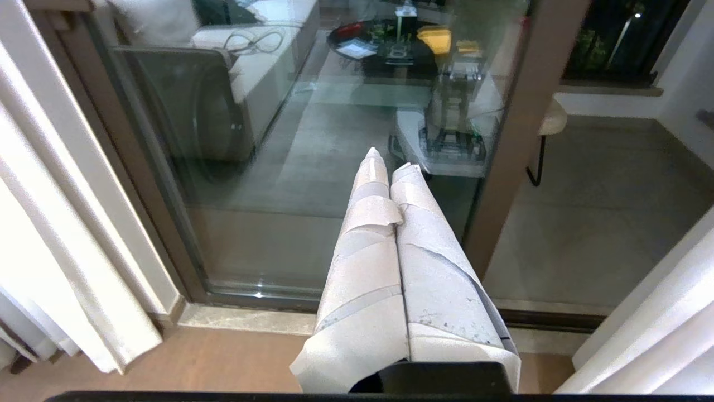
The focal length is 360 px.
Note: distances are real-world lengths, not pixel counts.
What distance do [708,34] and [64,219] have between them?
2.973 meters

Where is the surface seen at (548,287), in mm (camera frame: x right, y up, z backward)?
(772, -319, -1447)

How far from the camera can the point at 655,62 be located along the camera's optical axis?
2.140 m

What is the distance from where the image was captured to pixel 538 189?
1851 mm

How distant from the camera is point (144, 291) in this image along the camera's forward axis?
3.627 ft

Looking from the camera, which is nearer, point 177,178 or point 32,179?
point 32,179

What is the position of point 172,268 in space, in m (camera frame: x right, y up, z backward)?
(-0.608, -0.199, -1.185)

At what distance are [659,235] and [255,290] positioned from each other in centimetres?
178.4

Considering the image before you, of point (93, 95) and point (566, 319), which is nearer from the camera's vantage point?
point (93, 95)

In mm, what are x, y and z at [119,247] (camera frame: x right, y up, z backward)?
(-643, -105, -968)

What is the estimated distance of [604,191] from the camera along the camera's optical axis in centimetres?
182.8

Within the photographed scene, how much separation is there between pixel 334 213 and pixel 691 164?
84.85 inches

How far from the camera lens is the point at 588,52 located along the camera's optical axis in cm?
214.2

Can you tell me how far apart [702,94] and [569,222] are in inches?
47.20

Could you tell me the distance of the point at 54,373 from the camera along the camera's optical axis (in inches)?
44.50

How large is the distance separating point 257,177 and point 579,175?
176.0cm

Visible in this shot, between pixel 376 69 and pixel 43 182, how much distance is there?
2.368 ft

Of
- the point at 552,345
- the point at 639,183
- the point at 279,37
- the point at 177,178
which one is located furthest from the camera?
the point at 639,183

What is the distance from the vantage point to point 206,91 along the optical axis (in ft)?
2.582

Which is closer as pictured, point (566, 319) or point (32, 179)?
point (32, 179)

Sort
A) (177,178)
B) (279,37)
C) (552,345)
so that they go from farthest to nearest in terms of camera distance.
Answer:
1. (552,345)
2. (177,178)
3. (279,37)

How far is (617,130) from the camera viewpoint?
2177mm

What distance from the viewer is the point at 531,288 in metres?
1.446
